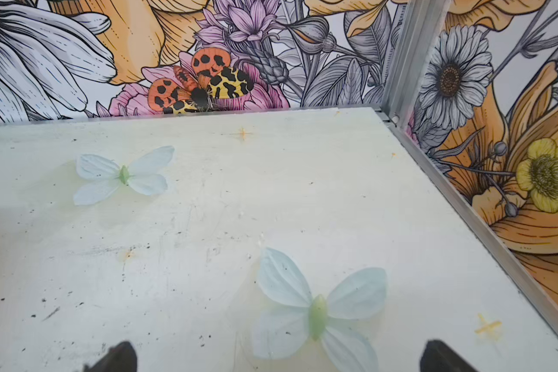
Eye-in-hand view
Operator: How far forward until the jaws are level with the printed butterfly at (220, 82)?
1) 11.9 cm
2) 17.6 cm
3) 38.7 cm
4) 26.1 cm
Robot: 3
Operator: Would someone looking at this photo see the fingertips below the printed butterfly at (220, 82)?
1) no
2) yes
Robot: 2
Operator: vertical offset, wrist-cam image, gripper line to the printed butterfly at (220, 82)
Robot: Up 1.8 cm.
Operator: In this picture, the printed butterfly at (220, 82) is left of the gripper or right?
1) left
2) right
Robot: 1
